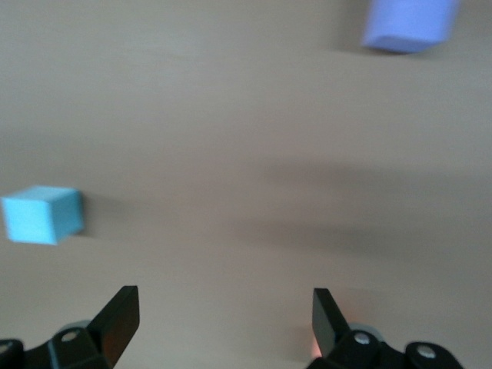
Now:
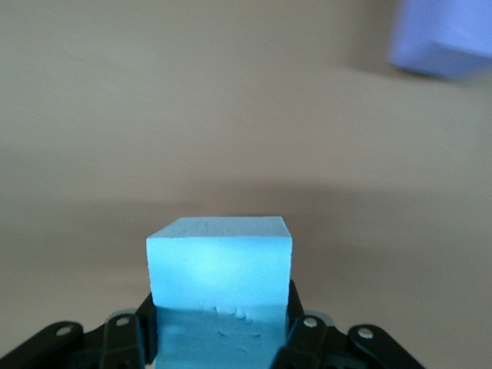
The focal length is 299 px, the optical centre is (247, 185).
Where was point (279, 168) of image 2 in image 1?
[285, 122]
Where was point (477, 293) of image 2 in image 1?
[432, 212]
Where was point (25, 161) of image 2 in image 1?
[121, 122]
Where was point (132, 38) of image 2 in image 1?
[186, 37]
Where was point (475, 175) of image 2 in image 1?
[430, 124]
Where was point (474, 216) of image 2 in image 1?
[430, 155]
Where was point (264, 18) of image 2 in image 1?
[273, 18]
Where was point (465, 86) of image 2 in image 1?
[421, 58]
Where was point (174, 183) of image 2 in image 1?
[215, 134]
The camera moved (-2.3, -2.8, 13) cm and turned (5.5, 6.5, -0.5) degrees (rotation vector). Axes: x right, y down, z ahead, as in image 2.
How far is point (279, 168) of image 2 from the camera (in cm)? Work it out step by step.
Match in image 1: (285, 122)
Lens distortion: small
Without the rotation = (285, 122) rotated by (-5.5, -6.5, 0.5) degrees = (251, 152)
Shift in x = 251 - 279 = -28 px
Pixels from centre = 251 - 247 = 4 px
Depth = (focal length × move right - pixels from centre × move ahead) / shift = (299 × (-2.3) - 4 × 13) / (-28) = (-687.7 - 52) / (-28) = -739.7 / (-28) = 26.4 cm
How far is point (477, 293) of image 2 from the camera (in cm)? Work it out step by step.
Match in image 1: (432, 212)
Lens distortion: small
Without the rotation = (432, 212) rotated by (-5.5, -6.5, 0.5) degrees = (390, 240)
Shift in x = 390 - 477 = -87 px
Pixels from centre = 390 - 247 = 143 px
Depth = (focal length × move right - pixels from centre × move ahead) / shift = (299 × (-2.3) - 143 × 13) / (-87) = (-687.7 - 1859) / (-87) = -2546.7 / (-87) = 29.3 cm
